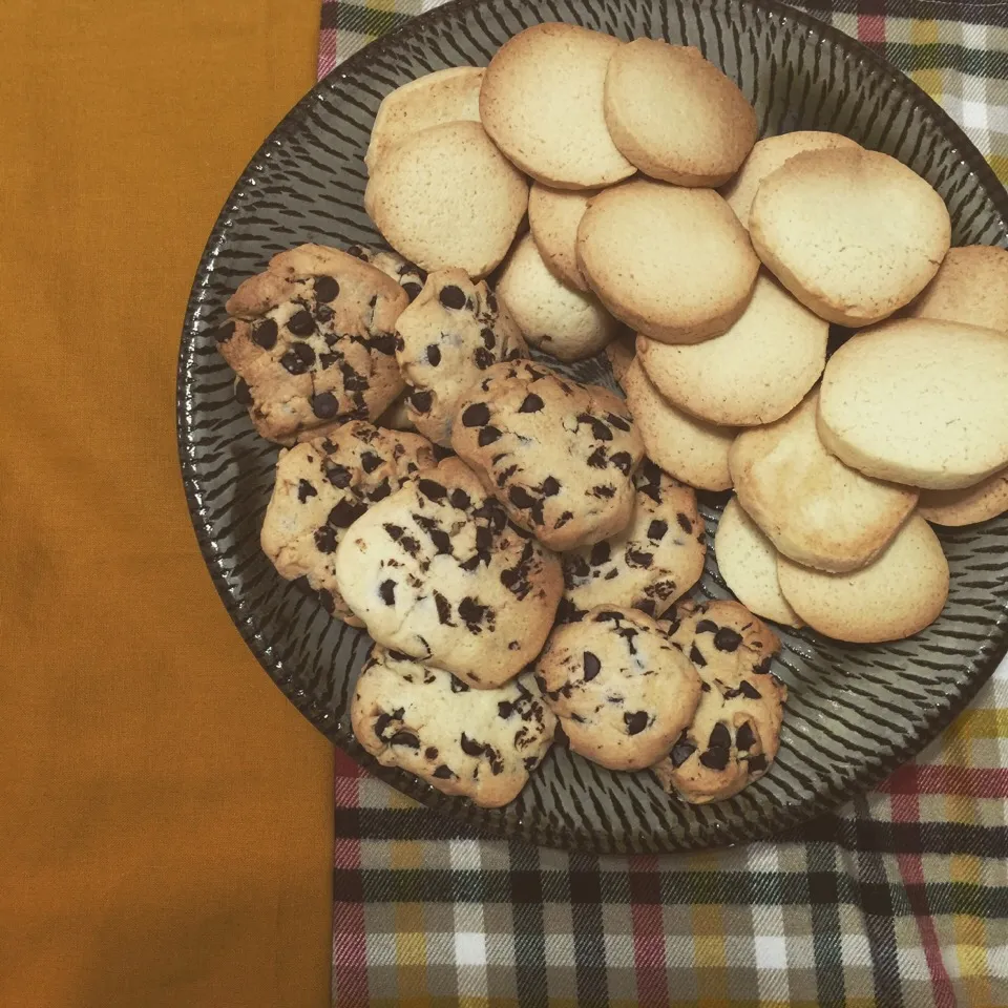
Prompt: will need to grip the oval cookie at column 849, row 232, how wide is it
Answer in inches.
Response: 2 inches

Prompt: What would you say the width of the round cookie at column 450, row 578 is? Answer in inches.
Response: 2 inches

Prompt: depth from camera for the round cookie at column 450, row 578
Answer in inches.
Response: 14 inches

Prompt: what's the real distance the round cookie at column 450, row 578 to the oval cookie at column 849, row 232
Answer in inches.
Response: 5 inches

